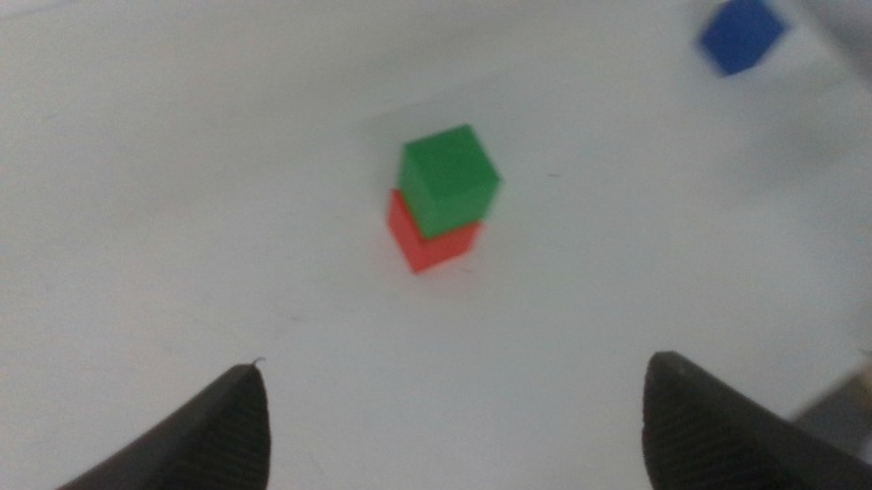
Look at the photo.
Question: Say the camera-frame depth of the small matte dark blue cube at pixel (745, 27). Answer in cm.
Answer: Roughly 57.6 cm from the viewpoint.

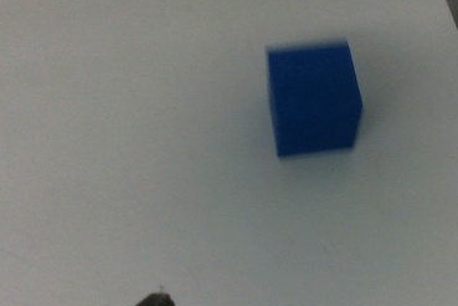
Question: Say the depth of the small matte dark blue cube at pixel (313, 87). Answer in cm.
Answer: Roughly 32.0 cm from the viewpoint.

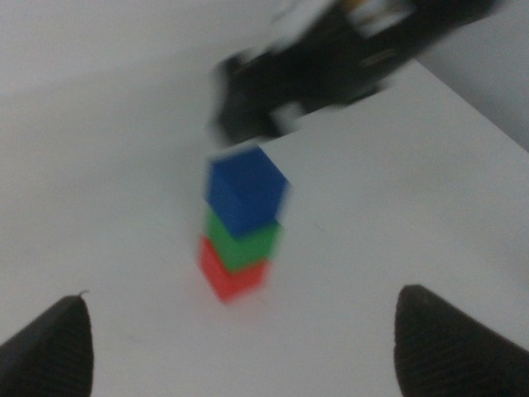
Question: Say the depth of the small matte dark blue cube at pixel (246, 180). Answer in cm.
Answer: Roughly 40.6 cm from the viewpoint.

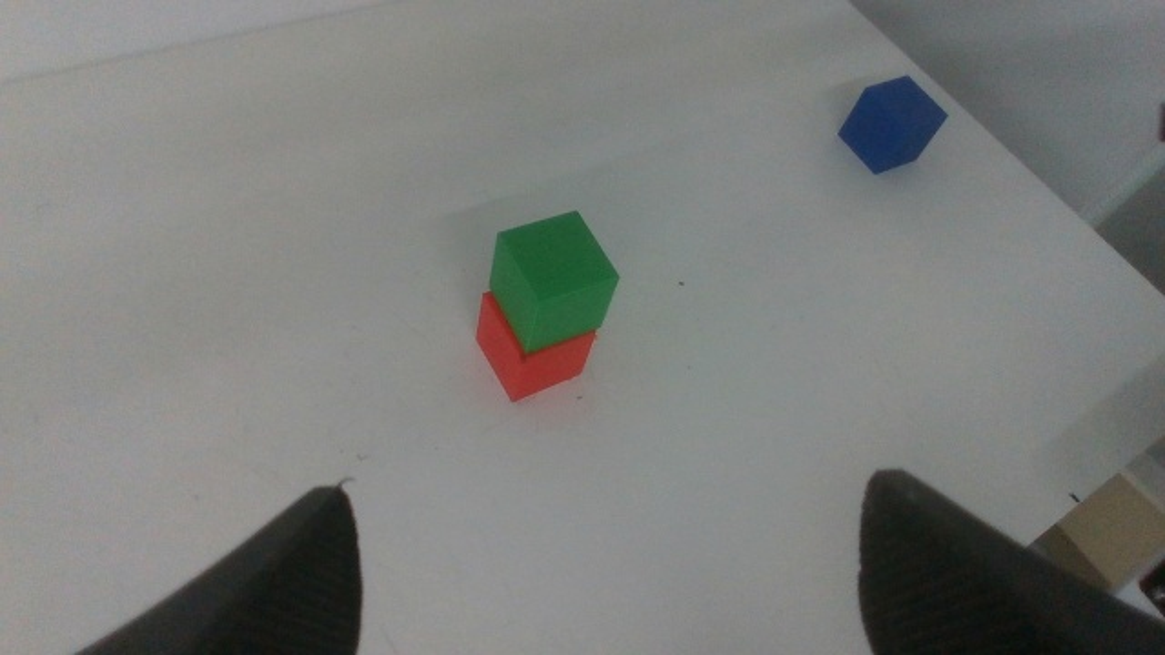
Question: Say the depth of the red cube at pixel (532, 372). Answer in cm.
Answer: Roughly 47.1 cm from the viewpoint.

